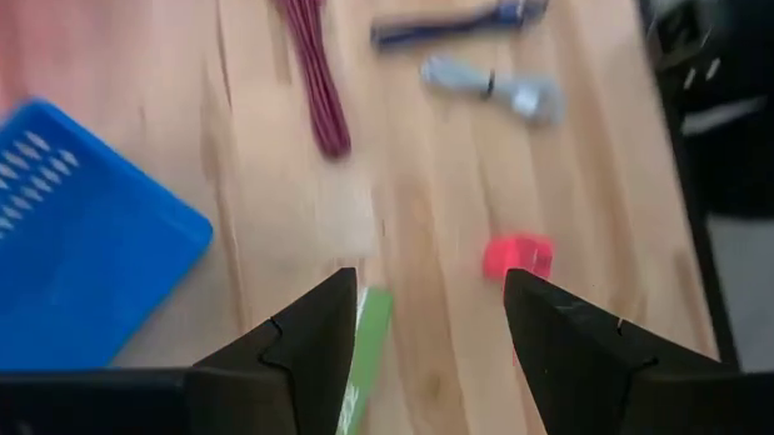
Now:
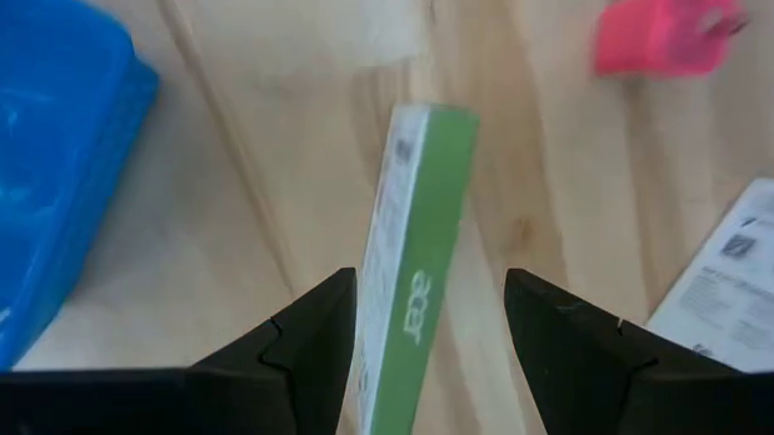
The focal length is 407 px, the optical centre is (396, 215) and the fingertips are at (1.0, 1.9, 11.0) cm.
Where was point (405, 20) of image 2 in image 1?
[366, 230]
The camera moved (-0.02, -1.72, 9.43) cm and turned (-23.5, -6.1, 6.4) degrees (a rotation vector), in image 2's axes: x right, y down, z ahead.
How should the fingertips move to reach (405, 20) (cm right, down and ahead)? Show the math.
Match in image 1: (366, 230)
Lens distortion: small, but the shift is too small to rely on once the turn is undone
Depth by eye ≈ 17.5 cm
Right of the camera = (x - centre x) * depth / focal length = (405 - 396) * 17.5 / 407 = 0.4 cm
Down from the camera = (y - centre y) * depth / focal length = (20 - 215) * 17.5 / 407 = -8.4 cm
From the fingertips = (right, down, depth) - fingertips = (0.4, -8.4, 17.5) - (1.0, 1.9, 11.0) = (-0.6, -10.3, 6.5) cm
Would the fingertips close on that exact spot? no
